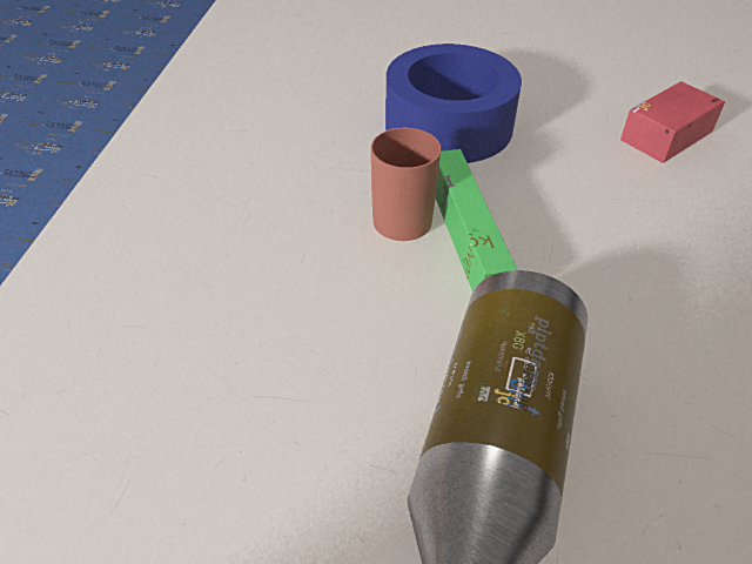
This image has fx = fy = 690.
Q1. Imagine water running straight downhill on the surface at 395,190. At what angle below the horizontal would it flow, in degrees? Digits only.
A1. 89

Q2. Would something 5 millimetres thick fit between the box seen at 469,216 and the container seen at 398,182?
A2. yes

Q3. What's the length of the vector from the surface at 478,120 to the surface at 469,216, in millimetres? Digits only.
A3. 109

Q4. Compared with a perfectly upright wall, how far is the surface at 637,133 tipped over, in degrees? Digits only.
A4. 0

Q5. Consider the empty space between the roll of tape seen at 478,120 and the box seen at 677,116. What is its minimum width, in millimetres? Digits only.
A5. 91

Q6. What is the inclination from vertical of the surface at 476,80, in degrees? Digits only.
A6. 0

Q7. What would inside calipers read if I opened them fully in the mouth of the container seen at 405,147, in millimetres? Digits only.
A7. 45

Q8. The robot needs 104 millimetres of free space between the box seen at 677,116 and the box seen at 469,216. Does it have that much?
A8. yes

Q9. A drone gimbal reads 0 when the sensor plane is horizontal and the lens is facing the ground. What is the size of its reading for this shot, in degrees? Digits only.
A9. 44

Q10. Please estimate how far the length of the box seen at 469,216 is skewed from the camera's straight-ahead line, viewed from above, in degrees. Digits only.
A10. 11

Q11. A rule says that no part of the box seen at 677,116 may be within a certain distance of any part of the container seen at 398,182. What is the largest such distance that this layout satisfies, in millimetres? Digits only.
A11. 193

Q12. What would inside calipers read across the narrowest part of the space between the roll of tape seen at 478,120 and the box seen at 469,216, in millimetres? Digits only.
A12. 26

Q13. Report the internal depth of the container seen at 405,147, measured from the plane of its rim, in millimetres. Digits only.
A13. 61

